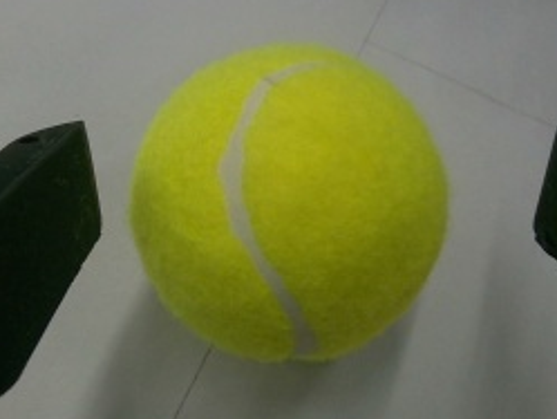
From the ball seen at x=291, y=200 to point x=126, y=310 it is 7 cm.
From where the picture was taken, the ball seen at x=291, y=200 is about 7 cm away.
Between point x=251, y=81 and point x=14, y=269, the distance is 5 cm.
Looking through the camera, point x=227, y=54 is about 16 cm away.
Of point x=126, y=310 and point x=14, y=269, the one farther from the camera is point x=126, y=310.
distance from point x=227, y=54 to point x=86, y=171 is roughly 8 cm
Taking depth into account, point x=32, y=269 and point x=446, y=341 are 10 cm apart.
Point x=251, y=81 has a depth from the camera of 8 cm.
